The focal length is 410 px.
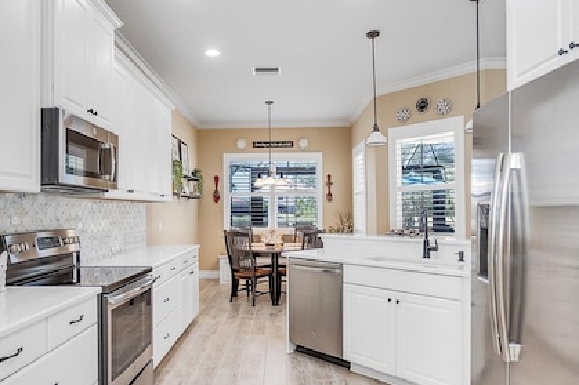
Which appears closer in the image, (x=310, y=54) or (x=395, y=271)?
(x=395, y=271)

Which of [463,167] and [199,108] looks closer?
[463,167]

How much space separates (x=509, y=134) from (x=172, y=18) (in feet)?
9.38

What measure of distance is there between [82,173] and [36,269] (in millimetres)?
636

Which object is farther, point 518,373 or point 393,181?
point 393,181

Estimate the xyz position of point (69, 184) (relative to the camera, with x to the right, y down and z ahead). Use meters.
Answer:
(-1.20, -0.05, 2.10)

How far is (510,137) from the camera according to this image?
1741 millimetres

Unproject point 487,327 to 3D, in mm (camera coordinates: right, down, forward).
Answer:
(854, 602, 1866)

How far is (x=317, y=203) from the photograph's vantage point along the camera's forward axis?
25.7 feet

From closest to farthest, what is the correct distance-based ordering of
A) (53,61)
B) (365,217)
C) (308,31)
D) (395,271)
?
(53,61)
(395,271)
(308,31)
(365,217)

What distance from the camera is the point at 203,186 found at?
25.0ft

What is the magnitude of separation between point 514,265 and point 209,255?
255 inches

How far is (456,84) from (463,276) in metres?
3.24

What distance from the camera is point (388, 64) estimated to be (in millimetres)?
5007

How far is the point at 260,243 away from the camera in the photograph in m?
6.80

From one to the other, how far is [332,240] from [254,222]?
3.95 meters

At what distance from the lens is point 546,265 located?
151 centimetres

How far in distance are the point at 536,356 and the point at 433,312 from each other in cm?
124

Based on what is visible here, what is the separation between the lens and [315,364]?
11.1 feet

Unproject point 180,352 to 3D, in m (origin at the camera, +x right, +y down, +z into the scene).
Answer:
(-1.01, 1.47, 3.53)

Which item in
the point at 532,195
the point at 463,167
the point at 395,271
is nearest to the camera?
the point at 532,195

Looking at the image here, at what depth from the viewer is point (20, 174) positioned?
183 centimetres

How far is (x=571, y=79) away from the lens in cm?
147
